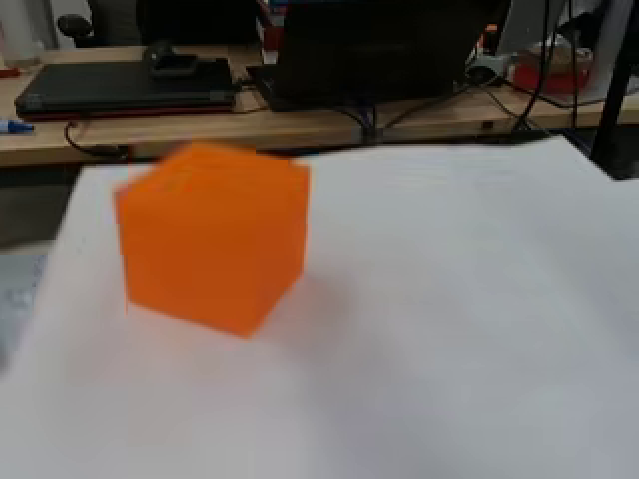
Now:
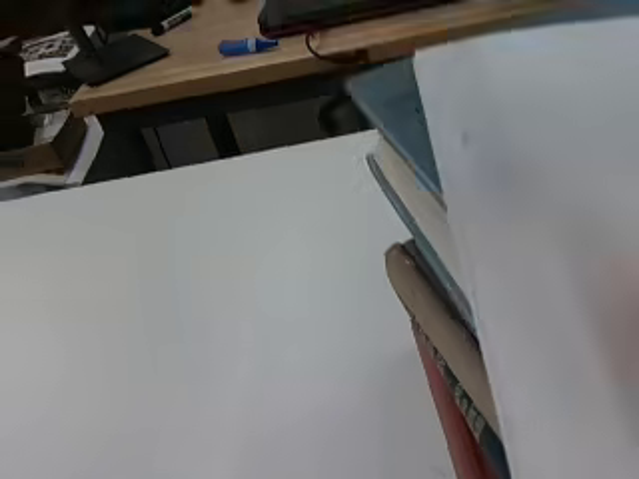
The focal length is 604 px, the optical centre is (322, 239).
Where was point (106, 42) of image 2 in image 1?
out of view
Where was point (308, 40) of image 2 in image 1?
[68, 130]
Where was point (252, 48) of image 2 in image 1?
[4, 129]
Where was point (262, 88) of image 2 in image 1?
[13, 173]
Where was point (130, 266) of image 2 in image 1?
out of view
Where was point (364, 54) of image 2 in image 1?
[127, 150]
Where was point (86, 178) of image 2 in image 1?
out of view
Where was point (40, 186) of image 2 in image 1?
out of view
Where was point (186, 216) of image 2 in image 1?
out of view
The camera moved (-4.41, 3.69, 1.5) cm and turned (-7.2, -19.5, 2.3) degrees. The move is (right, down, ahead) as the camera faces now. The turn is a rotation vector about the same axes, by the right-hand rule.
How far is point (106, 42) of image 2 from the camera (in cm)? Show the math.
In image 1: out of view, so can't triangulate
Depth by eye ≈ 125.4 cm
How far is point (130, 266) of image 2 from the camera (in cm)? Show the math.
In image 1: out of view, so can't triangulate
Depth by eye ≈ 44.5 cm
